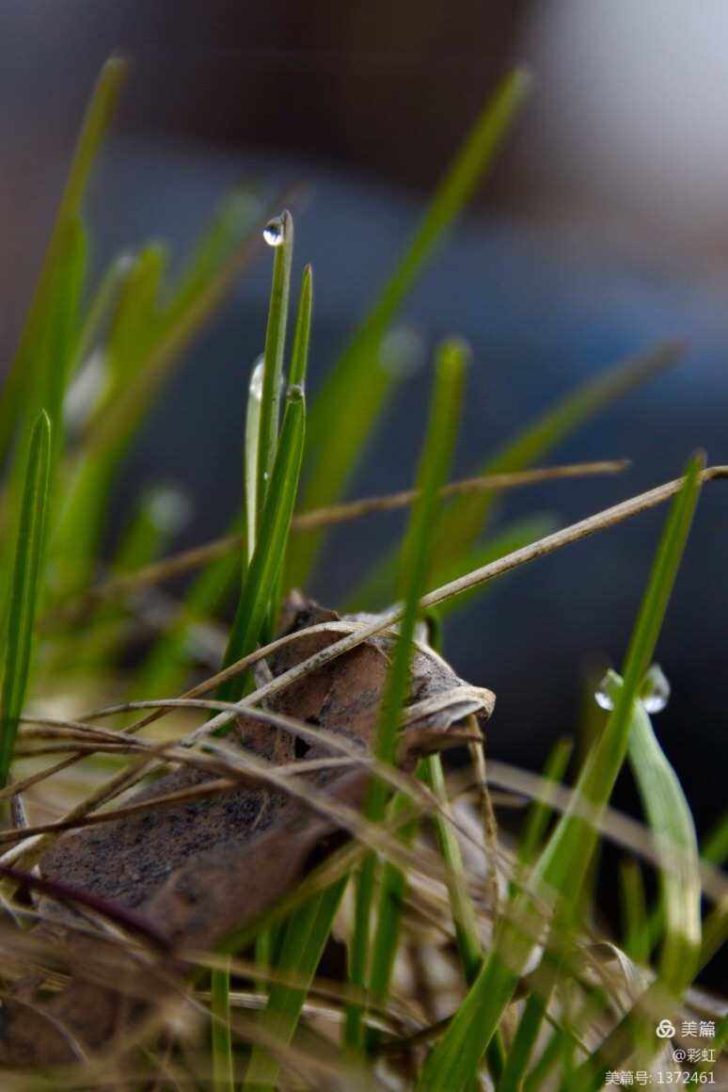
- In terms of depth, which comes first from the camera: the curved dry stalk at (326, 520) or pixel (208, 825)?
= pixel (208, 825)
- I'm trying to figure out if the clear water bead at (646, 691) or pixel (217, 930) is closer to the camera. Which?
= pixel (217, 930)
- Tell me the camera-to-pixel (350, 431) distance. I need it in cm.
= 15.2
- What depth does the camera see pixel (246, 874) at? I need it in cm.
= 7.4
